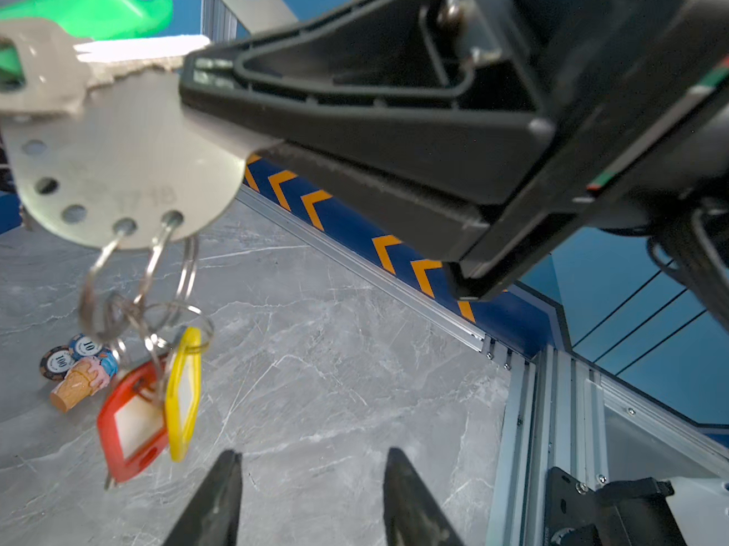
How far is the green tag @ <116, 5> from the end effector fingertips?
About 12.3 cm from the green tag @ <116, 5>.
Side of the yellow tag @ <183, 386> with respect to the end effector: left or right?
Left, no doubt.
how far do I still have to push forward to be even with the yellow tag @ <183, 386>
Close to 1.2 cm.
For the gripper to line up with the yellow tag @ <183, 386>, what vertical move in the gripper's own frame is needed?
The yellow tag @ <183, 386> is 1.6 cm up.
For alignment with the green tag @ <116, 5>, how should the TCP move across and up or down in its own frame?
It's 4.9 cm left and 9.9 cm up in the gripper's frame.
